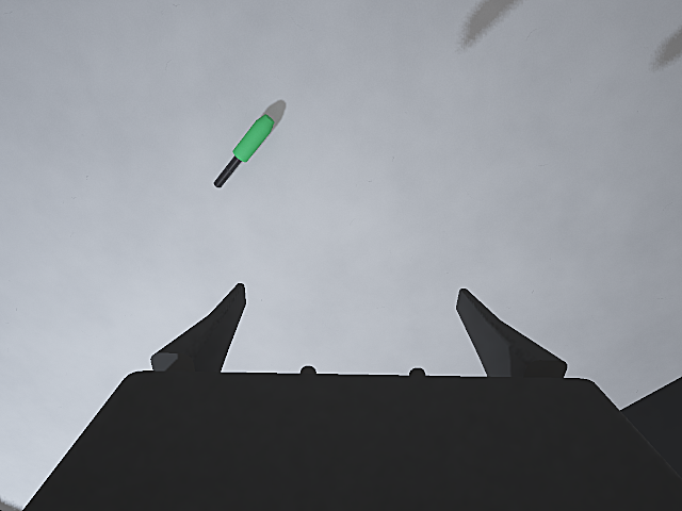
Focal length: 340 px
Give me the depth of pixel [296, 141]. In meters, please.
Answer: Around 0.248 meters.
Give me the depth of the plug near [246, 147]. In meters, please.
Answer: Around 0.239 meters.
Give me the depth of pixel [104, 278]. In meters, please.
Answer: Around 0.304 meters.
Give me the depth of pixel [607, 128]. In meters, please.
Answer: Around 0.235 meters.
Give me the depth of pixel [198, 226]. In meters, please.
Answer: Around 0.279 meters.
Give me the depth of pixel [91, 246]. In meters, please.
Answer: Around 0.291 meters.
